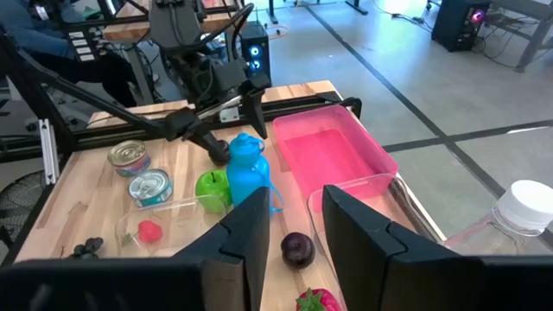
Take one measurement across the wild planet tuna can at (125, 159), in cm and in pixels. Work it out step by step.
Physical span ≈ 7.6 cm
Edges: (113, 166), (145, 150)
Span in the image = √((145 − 113)² + (166 − 150)²) = 36 px
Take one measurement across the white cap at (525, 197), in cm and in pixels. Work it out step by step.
Physical span ≈ 3.4 cm
Edges: (525, 180), (525, 228)
Span in the image = 228 − 180 = 48 px
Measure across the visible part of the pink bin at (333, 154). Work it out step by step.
Physical span ≈ 19.7 cm
Edges: (289, 164), (378, 145)
Span in the image = √((378 − 289)² + (164 − 145)²) = 91 px
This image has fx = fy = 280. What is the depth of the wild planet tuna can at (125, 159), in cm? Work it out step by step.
Distance from the camera = focal length × physical span / span in the image = 280 × 7.6 / 36 = 59.1 cm
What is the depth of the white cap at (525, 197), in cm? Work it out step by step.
Distance from the camera = focal length × physical span / span in the image = 280 × 3.4 / 48 = 19.8 cm
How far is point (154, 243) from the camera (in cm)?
51.5
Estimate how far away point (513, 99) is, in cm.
238.7
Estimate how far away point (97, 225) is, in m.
0.549
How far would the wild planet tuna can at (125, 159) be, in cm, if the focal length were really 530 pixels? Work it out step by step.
Distance from the camera = focal length × physical span / span in the image = 530 × 7.6 / 36 = 111.9 cm
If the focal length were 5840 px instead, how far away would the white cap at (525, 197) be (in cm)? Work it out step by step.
Distance from the camera = focal length × physical span / span in the image = 5840 × 3.4 / 48 = 413.7 cm
